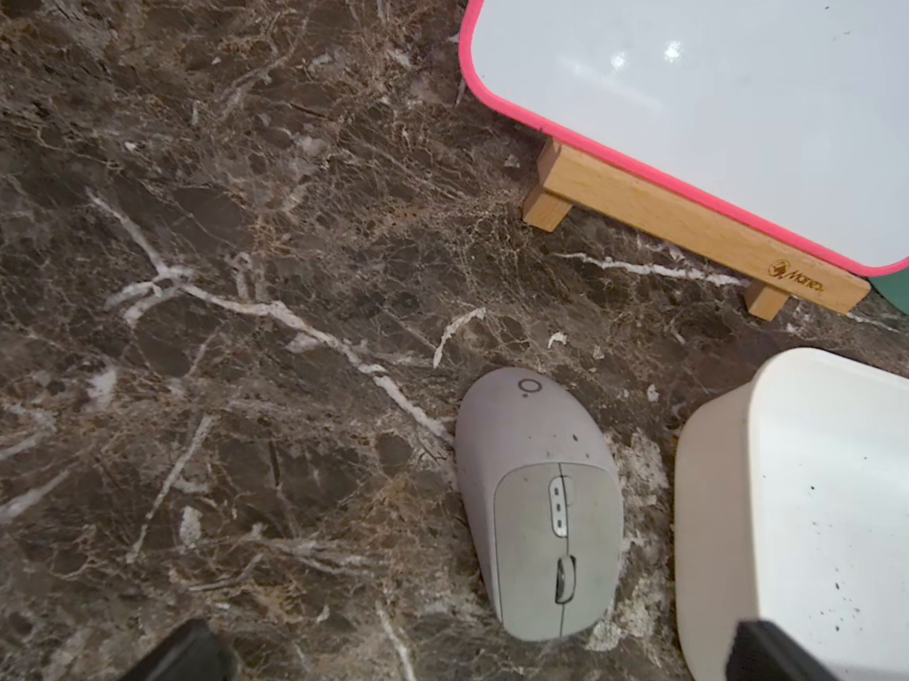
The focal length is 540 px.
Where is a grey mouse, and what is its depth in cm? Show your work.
Pixel: (540, 489)
Opposite edges: (469, 519), (618, 480)
Span in pixels = √((618 − 469)² + (519 − 480)²) = 154 px
Real span ≈ 6.3 cm
Depth = focal length × real span ÷ span in pixels = 540 × 6.3 ÷ 154 = 22.1 cm
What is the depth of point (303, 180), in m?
0.257
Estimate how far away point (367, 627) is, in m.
0.208
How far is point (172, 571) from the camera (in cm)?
19.2
